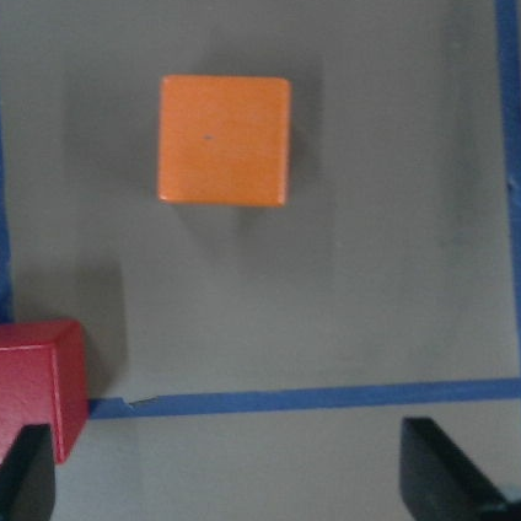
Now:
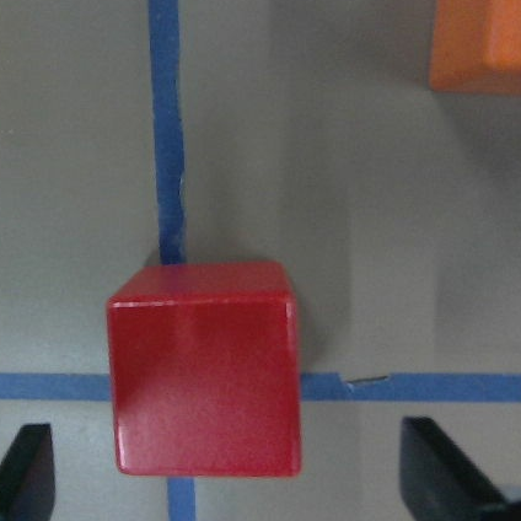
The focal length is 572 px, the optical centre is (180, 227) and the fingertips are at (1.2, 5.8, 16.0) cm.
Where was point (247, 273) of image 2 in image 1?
[46, 328]
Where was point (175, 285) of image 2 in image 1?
out of view
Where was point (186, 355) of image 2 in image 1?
out of view
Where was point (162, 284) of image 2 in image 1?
out of view
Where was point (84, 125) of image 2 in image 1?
out of view
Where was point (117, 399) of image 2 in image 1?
out of view
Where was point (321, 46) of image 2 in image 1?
[97, 172]
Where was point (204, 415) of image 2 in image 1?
[4, 426]
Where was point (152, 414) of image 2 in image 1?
out of view
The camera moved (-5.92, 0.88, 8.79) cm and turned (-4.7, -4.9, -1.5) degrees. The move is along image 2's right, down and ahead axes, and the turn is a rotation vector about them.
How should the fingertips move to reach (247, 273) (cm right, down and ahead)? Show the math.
Match in image 1: (46, 328)
Lens distortion: small
Without the rotation = (46, 328) rotated by (4.7, 4.9, 1.5) degrees = (96, 276)
Shift in x = 96 - 247 = -151 px
Pixels from centre = 96 - 180 = -84 px
Depth = (focal length * move right - pixels from centre * move ahead) / shift = (572 * (-5.92) - (-84) * 8.79) / (-151) = (-3386.24 - (-738.36)) / (-151) = -2647.88 / (-151) = 17.5 cm
Right of the camera = (x - centre x) * depth / focal length = (247 - 180) * 17.5 / 572 = 2.0 cm
Down from the camera = (y - centre y) * depth / focal length = (273 - 227) * 17.5 / 572 = 1.4 cm
Offset = (right, down, depth) - fingertips = (2.0, 1.4, 17.5) - (1.2, 5.8, 16.0) = (0.8, -4.4, 1.5) cm
Between the fingers? no
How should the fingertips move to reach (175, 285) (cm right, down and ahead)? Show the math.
Match in image 1: out of view, so can't triangulate
Depth ≈ 16.2 cm
Right of the camera = (x - centre x) * depth / focal length = (175 - 180) * 16.2 / 572 = -0.1 cm
Down from the camera = (y - centre y) * depth / focal length = (285 - 227) * 16.2 / 572 = 1.6 cm
Offset = (right, down, depth) - fingertips = (-0.1, 1.6, 16.2) - (1.2, 5.8, 16.0) = (-1.3, -4.2, 0.2) cm
Between the fingers? no
